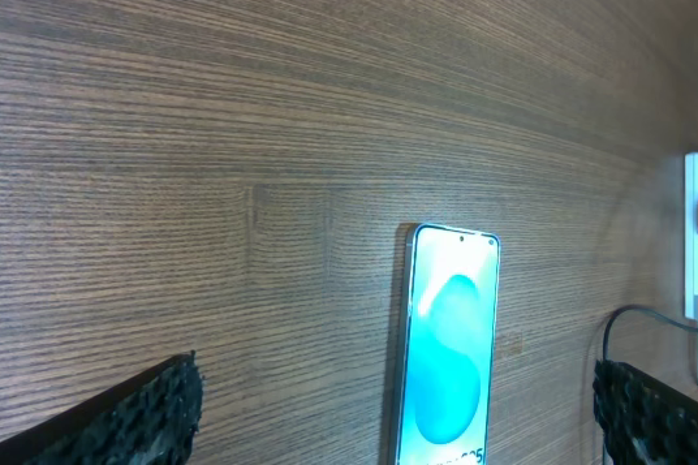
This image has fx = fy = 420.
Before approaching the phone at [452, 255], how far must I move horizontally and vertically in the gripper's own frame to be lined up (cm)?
2.7 to the right, then 4.5 down

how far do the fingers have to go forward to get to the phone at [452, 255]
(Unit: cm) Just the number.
13.8

